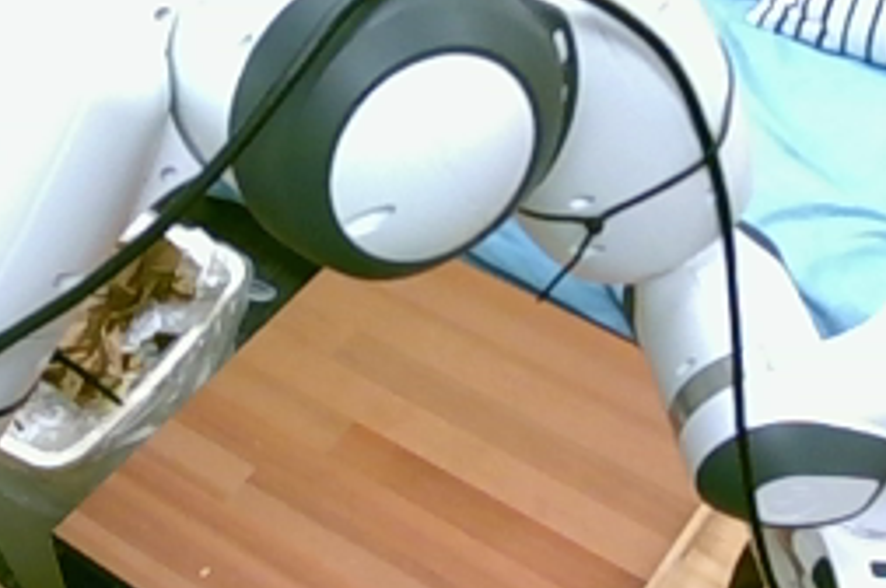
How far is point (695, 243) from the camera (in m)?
0.562
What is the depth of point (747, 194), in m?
0.563
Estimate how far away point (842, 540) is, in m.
0.826
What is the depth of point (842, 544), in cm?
82.6
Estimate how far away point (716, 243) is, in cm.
56.7
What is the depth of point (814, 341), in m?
0.782
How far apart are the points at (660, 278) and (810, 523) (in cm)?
26.0
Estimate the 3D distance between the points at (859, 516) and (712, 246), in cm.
27.8
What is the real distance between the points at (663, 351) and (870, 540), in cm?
17.0
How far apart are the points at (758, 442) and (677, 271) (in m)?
0.201
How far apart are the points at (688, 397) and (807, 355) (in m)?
0.067
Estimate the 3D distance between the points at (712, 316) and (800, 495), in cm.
11.0
